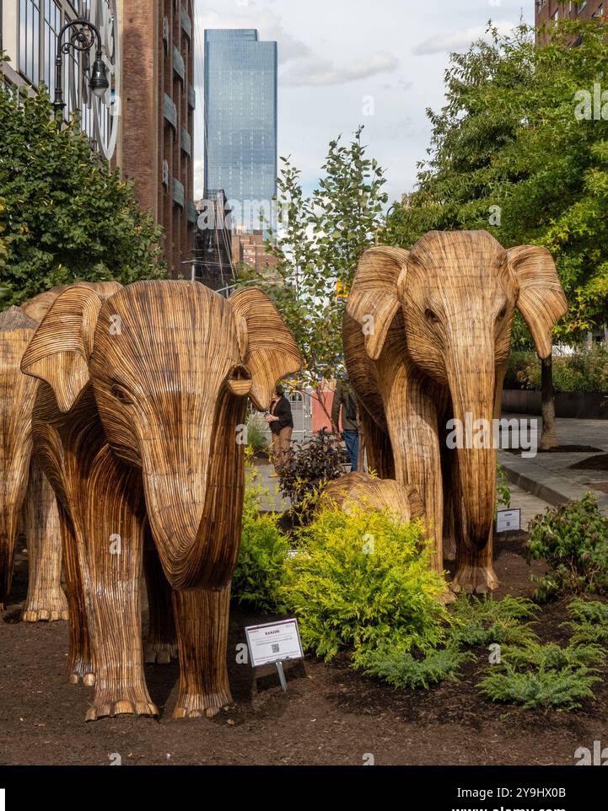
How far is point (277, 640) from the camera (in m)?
6.422
